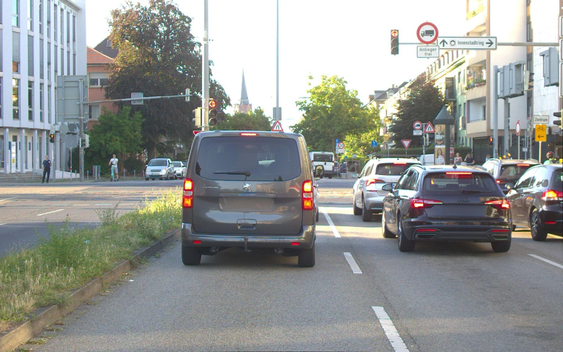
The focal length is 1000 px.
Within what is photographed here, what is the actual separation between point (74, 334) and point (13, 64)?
2816 inches

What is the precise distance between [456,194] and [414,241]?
1.08 m

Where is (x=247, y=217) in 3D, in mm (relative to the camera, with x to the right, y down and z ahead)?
(-431, 599, 13331)

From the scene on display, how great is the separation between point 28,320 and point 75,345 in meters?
0.53

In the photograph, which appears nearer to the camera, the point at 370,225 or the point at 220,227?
the point at 220,227

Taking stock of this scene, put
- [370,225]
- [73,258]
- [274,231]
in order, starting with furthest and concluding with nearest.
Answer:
[370,225] > [274,231] > [73,258]

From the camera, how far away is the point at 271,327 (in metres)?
9.25

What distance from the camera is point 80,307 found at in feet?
31.7

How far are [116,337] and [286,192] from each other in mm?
5100

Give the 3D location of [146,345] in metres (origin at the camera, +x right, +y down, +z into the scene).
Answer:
(-1.09, 1.41, 8.23)

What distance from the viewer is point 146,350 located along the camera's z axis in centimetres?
807

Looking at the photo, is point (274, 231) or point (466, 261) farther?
point (466, 261)

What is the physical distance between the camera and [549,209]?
61.8 ft

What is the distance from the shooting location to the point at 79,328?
8.95m

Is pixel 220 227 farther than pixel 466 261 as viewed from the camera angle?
No

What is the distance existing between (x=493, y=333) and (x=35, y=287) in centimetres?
446

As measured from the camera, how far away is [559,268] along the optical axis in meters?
14.4

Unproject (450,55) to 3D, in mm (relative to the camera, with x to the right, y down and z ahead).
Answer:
(5527, -3766, 32478)

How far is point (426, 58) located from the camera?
107 ft

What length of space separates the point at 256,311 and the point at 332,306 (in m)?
0.88

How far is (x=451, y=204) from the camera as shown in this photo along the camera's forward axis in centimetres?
1557

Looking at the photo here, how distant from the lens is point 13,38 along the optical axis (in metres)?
77.1

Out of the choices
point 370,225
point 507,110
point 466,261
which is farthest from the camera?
point 507,110
